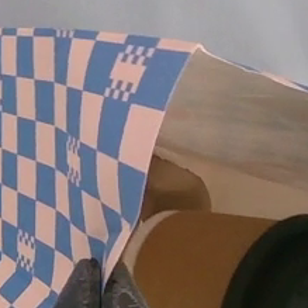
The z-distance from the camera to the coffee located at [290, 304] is 24 cm.
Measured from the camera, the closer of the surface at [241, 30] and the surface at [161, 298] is the surface at [161, 298].
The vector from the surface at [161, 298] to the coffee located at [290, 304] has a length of 6 cm.
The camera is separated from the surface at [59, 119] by 15 cm.
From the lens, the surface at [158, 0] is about 56 cm away.
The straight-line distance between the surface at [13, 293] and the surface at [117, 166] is 7 cm.
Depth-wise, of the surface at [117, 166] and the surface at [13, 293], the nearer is the surface at [117, 166].
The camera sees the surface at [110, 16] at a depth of 54 cm.
